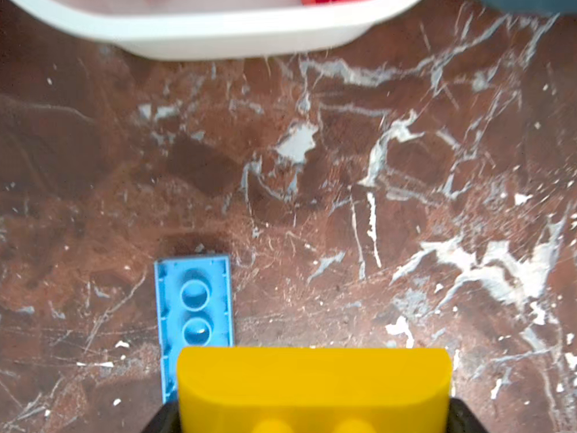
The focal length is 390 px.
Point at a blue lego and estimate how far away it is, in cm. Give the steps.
Pixel: (190, 281)
Edges: (159, 330), (232, 326)
Apparent size = √((232 - 159)² + (330 - 326)²) = 73 px
Real size ≈ 3.2 cm
Depth = focal length · real size / apparent size = 390 · 3.2 / 73 = 17.1 cm
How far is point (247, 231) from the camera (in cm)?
18.6
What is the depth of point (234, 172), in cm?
18.4
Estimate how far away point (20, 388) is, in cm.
17.7
